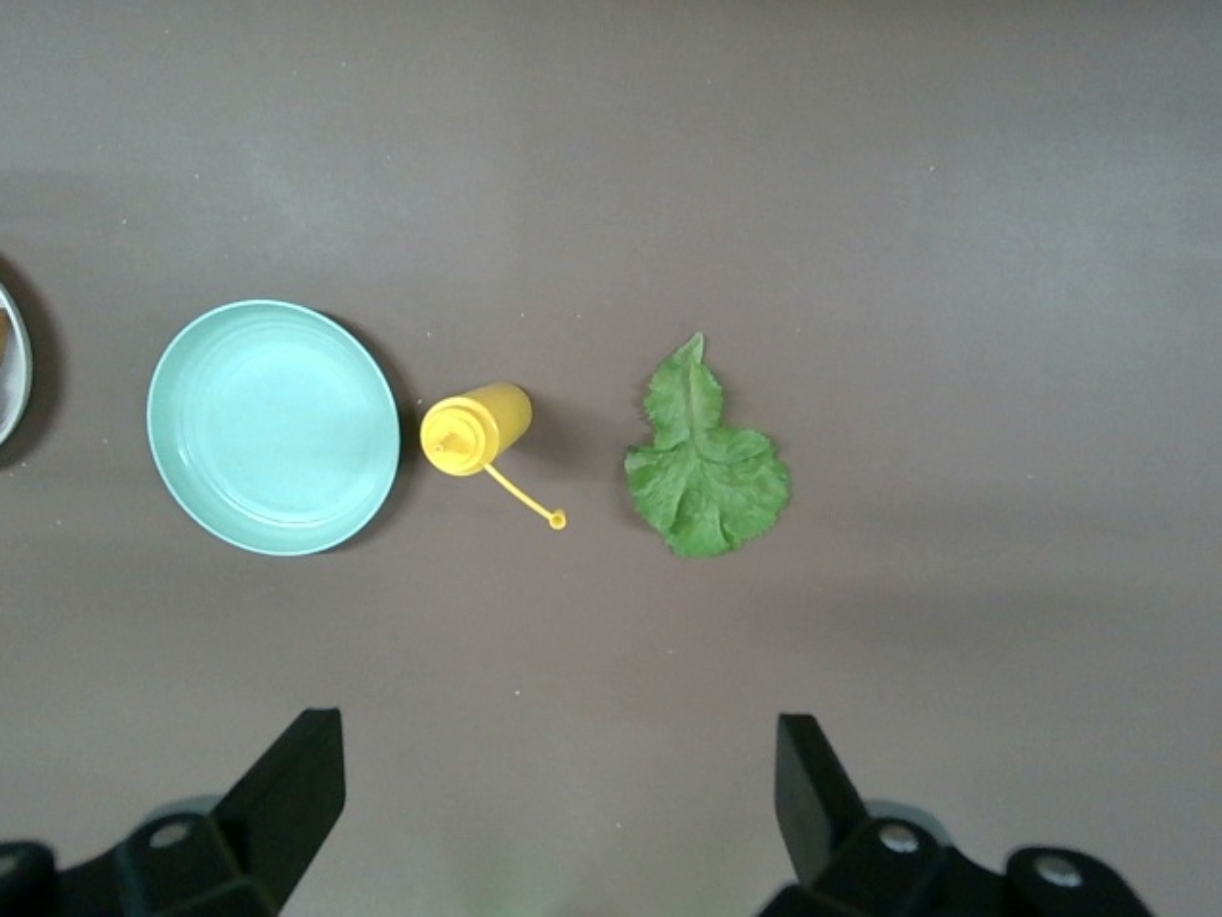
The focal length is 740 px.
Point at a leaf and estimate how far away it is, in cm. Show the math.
Pixel: (711, 482)
Opposite edges: (649, 392), (746, 539)
Span in pixels = √((746 − 649)² + (539 − 392)²) = 176 px
True span ≈ 13.8 cm
Depth = focal length × true span / span in pixels = 740 × 13.8 / 176 = 58.0 cm
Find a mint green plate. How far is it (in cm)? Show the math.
Pixel: (273, 419)
Opposite edges: (179, 334), (368, 523)
Span in pixels = √((368 − 179)² + (523 − 334)²) = 267 px
True span ≈ 20.1 cm
Depth = focal length × true span / span in pixels = 740 × 20.1 / 267 = 55.7 cm
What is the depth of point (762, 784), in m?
0.630
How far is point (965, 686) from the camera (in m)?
0.605
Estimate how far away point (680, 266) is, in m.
0.552
